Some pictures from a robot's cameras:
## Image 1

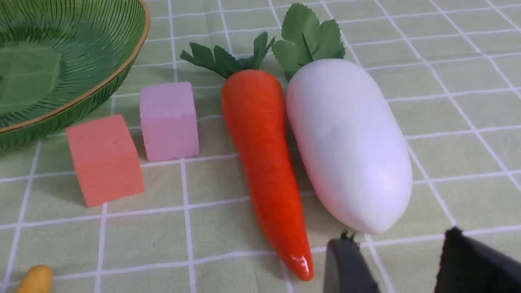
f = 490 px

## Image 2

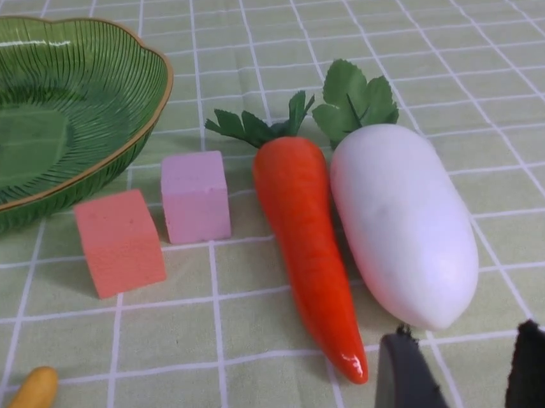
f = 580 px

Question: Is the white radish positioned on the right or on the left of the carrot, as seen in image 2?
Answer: right

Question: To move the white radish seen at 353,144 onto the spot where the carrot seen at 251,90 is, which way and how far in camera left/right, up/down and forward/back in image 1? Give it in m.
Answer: 0.049 m left / 0.037 m up / 0.060 m forward

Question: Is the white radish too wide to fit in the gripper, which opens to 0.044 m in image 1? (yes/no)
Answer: yes

